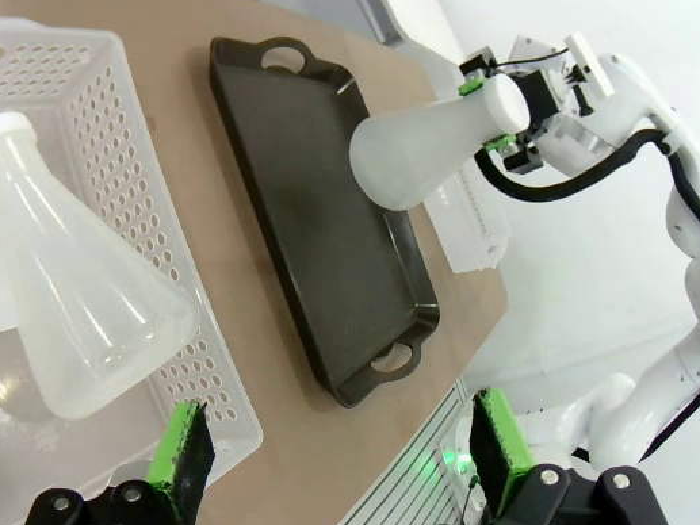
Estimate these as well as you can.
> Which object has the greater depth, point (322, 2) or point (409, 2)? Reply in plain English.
Point (322, 2) is further.
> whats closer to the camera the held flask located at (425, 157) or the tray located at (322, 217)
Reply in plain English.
The held flask is nearer.
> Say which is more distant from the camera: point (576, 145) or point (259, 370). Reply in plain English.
My answer is point (576, 145).
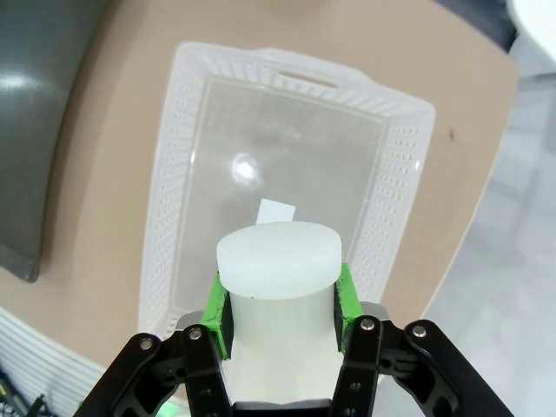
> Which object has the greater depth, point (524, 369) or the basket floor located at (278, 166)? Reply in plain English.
Point (524, 369) is further.
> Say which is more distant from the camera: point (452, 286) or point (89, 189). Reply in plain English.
My answer is point (452, 286).
